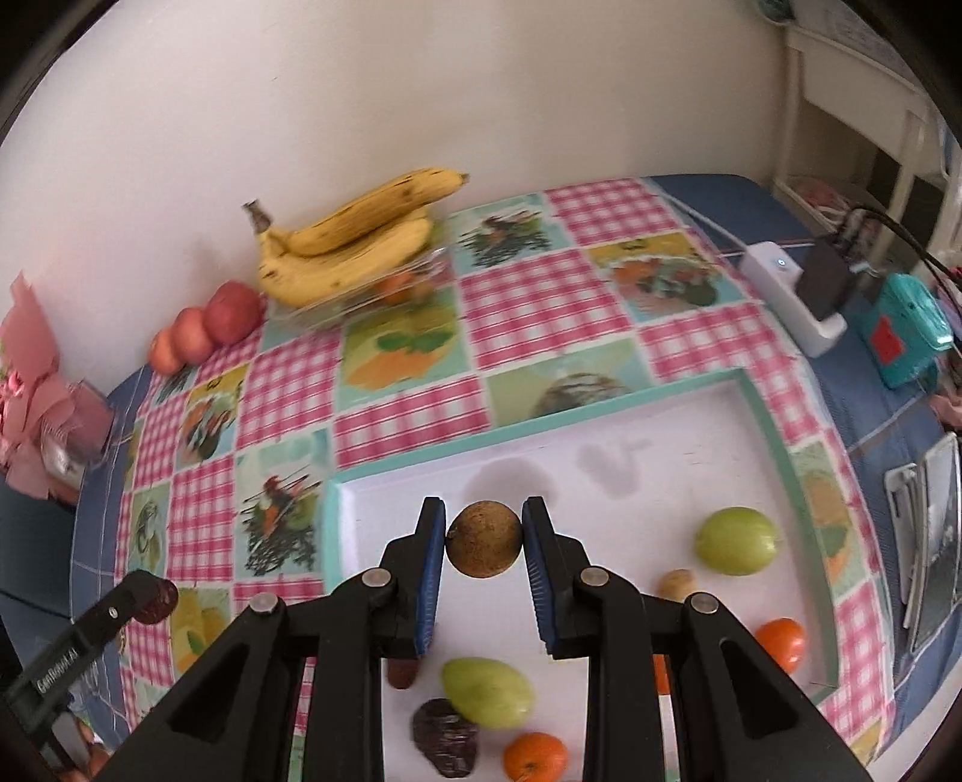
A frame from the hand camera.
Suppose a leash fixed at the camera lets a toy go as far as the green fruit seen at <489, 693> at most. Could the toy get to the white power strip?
no
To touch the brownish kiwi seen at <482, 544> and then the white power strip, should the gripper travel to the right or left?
right
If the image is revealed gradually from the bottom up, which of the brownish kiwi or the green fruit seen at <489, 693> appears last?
the brownish kiwi
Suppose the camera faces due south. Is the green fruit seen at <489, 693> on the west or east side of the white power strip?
east
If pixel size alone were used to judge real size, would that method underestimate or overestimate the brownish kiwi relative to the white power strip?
overestimate
